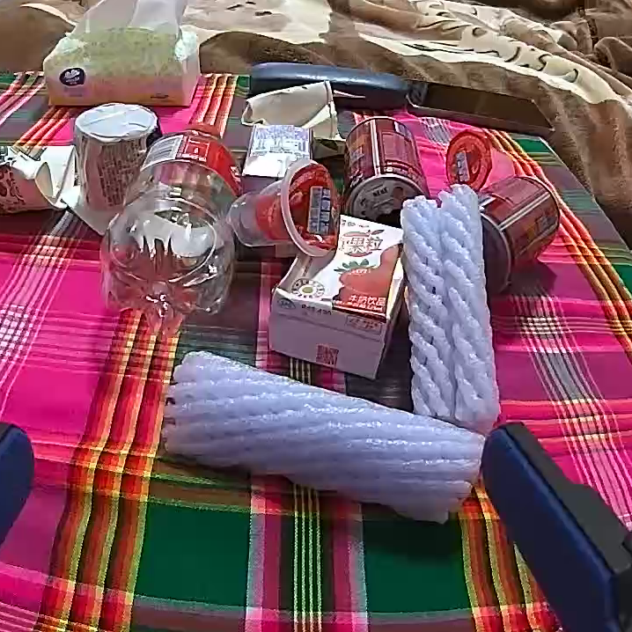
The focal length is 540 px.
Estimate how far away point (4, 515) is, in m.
0.09
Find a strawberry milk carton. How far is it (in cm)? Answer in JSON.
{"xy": [337, 306], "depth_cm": 21.5}
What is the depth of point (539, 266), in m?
0.30
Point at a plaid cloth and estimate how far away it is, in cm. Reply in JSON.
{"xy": [171, 624], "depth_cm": 13.9}
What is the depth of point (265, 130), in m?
0.30
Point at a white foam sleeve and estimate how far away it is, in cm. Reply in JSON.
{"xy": [230, 414], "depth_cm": 18.0}
